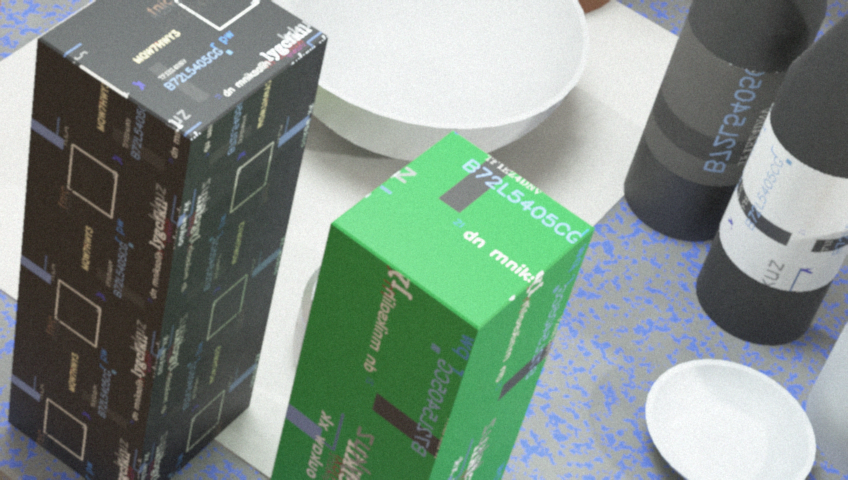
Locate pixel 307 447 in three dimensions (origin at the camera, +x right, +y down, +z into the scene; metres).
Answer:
(-0.045, 0.081, 0.775)

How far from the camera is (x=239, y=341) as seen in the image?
32.21 inches

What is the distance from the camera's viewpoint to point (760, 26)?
35.57 inches

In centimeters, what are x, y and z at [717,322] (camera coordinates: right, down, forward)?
(14.2, 4.0, 96.7)

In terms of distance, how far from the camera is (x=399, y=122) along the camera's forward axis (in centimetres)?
93.1

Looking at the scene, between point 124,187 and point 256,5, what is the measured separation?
3.25 inches

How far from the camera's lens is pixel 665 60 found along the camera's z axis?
1099 mm

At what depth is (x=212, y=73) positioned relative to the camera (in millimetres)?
695

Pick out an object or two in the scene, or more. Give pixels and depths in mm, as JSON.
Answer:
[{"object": "box", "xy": [155, 225], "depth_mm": 708}]

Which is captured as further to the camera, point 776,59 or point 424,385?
point 776,59

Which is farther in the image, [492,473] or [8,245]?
[8,245]

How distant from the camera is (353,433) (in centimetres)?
75.1

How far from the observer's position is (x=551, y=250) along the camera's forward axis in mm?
708

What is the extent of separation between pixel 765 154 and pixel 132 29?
0.33 meters

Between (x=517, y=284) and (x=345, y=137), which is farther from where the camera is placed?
(x=345, y=137)

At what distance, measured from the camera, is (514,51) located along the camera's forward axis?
3.424ft

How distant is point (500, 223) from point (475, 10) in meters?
0.36

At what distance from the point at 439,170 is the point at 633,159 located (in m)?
0.30
